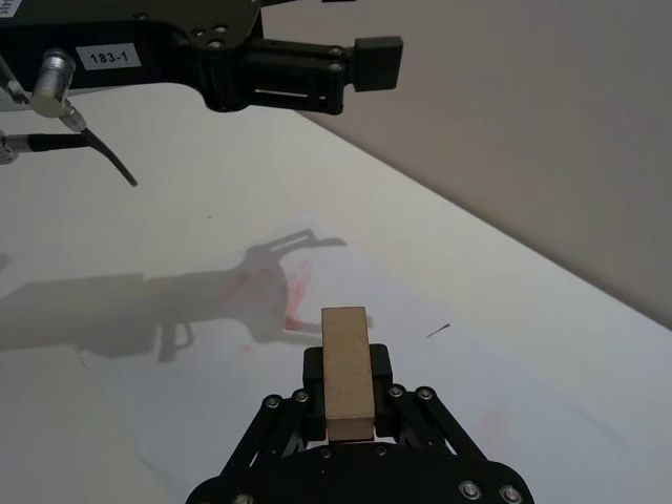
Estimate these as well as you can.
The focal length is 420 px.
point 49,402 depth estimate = 26.1 centimetres
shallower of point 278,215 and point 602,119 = point 602,119
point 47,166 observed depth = 46.8 centimetres
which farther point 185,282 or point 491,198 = point 491,198
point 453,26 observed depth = 35.8 centimetres
